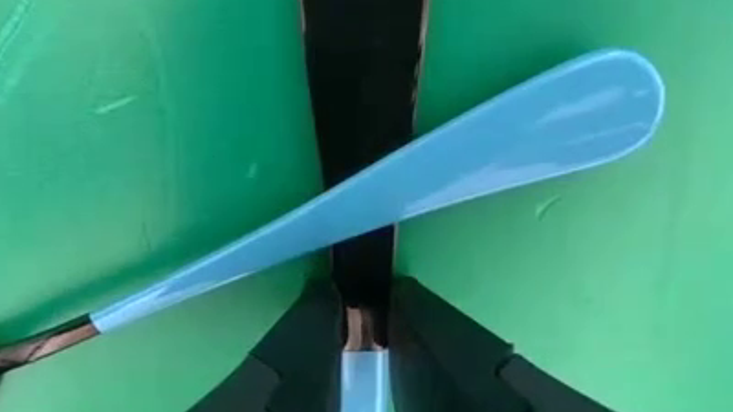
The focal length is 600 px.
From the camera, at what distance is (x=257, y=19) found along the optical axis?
7.4 cm

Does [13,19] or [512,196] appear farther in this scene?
[512,196]

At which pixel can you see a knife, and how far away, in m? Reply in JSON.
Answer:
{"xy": [367, 35], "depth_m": 0.078}

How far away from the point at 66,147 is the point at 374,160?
43 mm

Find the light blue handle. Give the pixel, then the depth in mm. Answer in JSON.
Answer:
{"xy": [360, 392], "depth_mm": 103}

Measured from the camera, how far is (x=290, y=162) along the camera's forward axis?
0.083 m

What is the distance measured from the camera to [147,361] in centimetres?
9.4

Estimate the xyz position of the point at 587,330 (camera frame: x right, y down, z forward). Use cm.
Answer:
(3.6, 2.1, 10.2)

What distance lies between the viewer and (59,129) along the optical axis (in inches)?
2.99

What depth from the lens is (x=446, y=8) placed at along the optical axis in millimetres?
78

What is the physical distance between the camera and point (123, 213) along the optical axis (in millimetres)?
82

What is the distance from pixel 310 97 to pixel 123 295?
1.63 inches

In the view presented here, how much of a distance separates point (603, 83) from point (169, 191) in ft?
0.204

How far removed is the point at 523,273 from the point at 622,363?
2.6cm

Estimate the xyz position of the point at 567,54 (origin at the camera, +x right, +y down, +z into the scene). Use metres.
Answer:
(0.027, -0.021, 0.083)

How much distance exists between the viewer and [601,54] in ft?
0.273

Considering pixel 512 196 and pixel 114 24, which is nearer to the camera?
pixel 114 24

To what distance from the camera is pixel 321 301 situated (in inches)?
3.64
